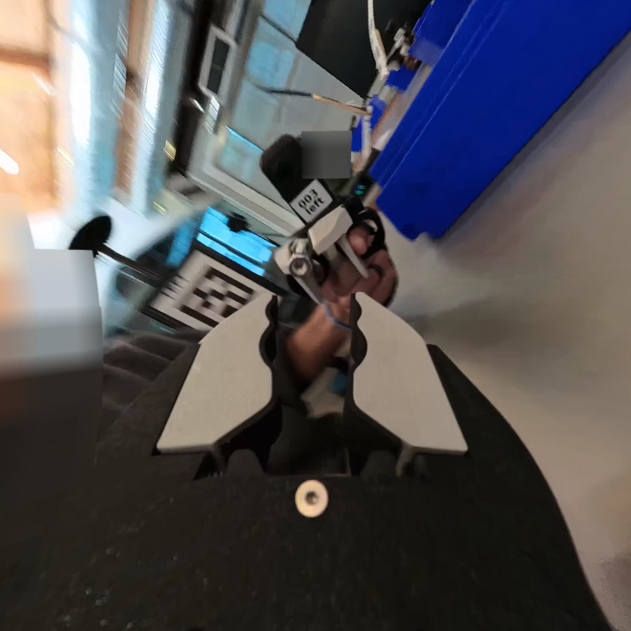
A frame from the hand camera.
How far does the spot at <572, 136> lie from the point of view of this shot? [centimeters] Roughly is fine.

Maybe 23 cm.

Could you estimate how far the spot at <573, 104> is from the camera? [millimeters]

I'd say 245 mm.

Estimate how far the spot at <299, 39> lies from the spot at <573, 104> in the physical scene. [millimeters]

Looks like 3923 mm.

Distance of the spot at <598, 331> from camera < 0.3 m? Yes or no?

yes

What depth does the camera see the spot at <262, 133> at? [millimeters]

That's 4556 mm.

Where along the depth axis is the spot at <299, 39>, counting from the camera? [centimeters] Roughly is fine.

It's roughly 291 cm from the lens.

